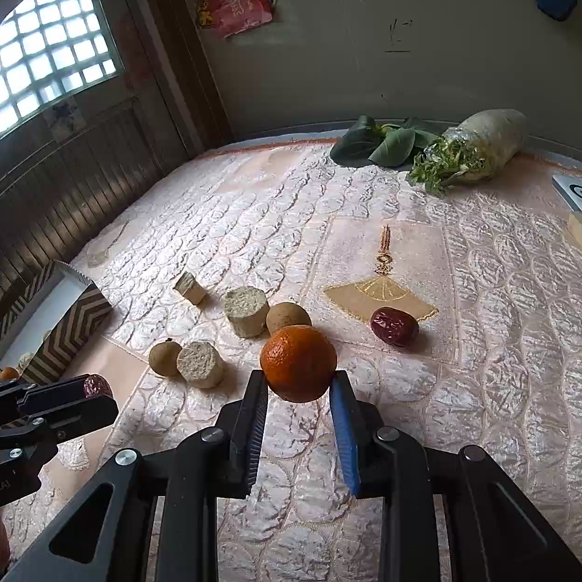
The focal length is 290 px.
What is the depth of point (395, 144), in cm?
29.1
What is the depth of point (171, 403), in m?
0.164
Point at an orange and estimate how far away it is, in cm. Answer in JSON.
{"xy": [297, 359], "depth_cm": 11.2}
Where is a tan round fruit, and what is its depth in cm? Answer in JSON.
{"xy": [286, 313], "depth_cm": 16.1}
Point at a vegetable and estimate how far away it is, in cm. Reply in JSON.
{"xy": [471, 150], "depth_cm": 21.0}
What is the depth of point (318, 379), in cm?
11.2
